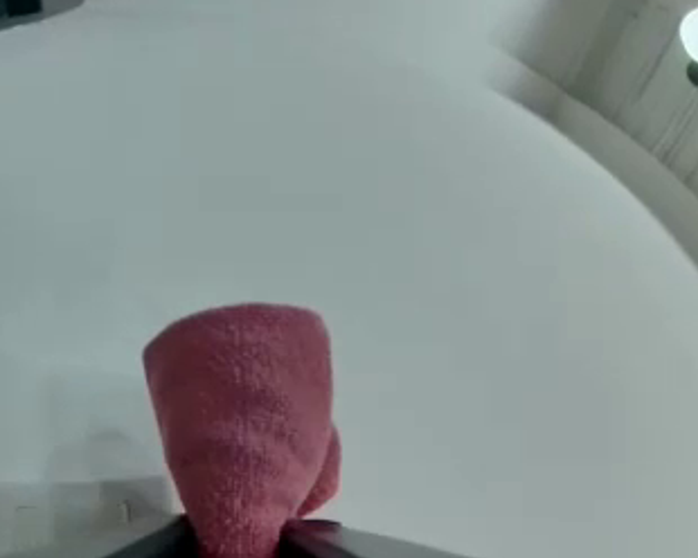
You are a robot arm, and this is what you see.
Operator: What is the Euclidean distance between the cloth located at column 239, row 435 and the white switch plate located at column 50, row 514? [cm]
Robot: 8.4 cm.
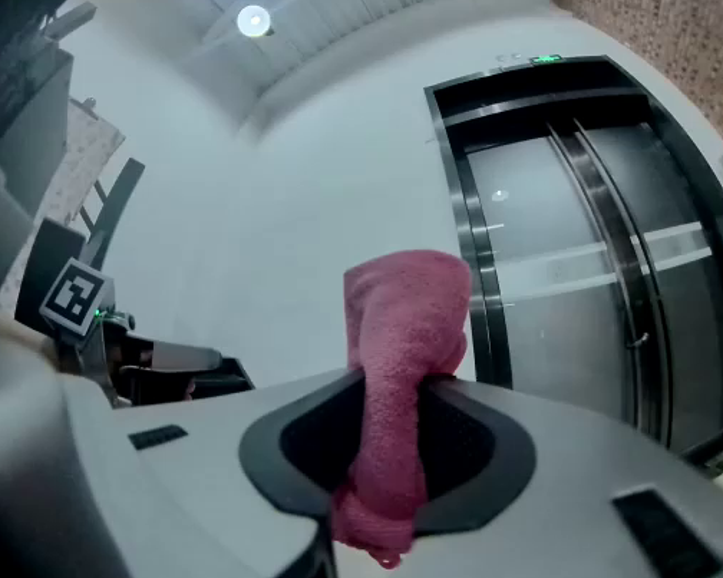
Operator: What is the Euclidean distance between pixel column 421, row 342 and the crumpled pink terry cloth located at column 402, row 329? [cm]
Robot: 1.0 cm.
